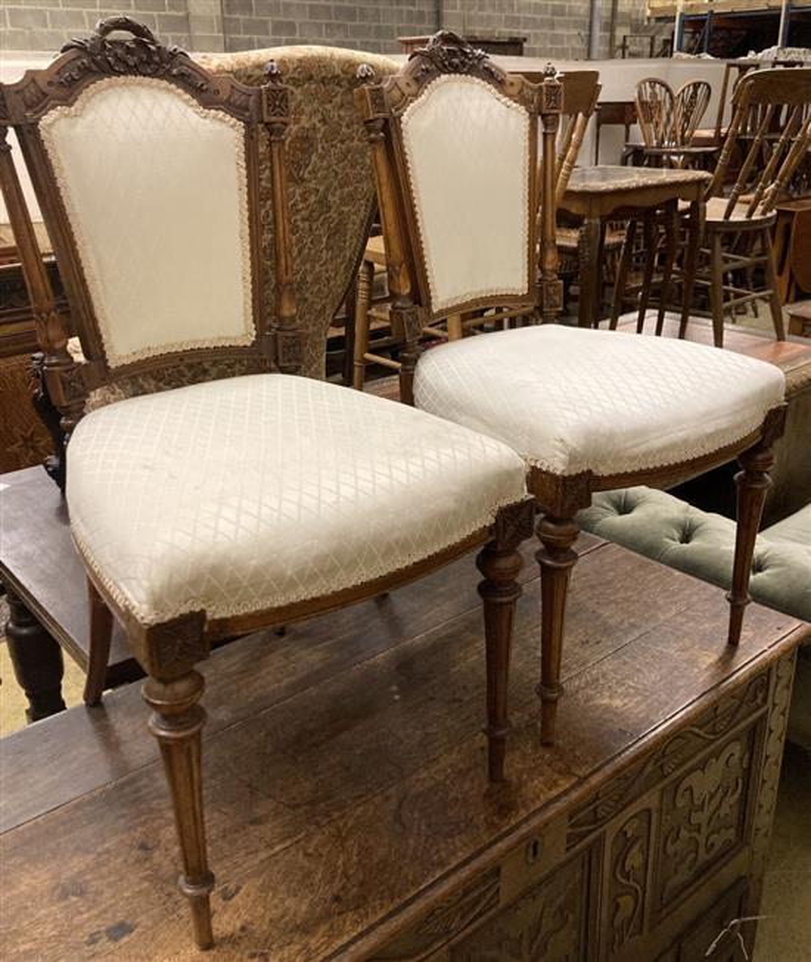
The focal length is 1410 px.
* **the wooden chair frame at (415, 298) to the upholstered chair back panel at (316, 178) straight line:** 0.57 m.
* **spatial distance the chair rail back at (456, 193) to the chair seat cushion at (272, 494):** 0.61 m.
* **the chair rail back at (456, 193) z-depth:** 1.82 m.
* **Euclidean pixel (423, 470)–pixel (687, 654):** 0.55 m.
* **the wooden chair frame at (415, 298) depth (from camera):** 1.80 m.
